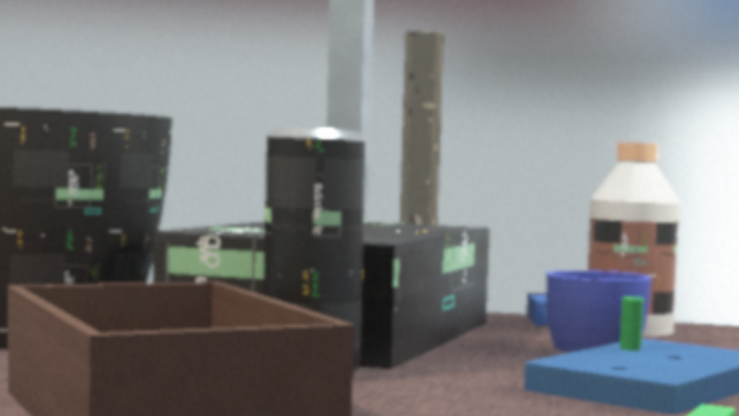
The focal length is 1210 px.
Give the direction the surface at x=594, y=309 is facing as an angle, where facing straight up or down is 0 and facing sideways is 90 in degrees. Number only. 85
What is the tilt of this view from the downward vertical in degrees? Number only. 88
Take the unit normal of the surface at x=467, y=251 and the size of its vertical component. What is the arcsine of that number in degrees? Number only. 0
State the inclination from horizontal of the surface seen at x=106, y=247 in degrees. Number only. 79
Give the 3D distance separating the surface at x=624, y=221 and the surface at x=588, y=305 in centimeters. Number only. 11.9
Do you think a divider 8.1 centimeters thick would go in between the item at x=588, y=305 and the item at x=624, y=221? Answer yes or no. No.
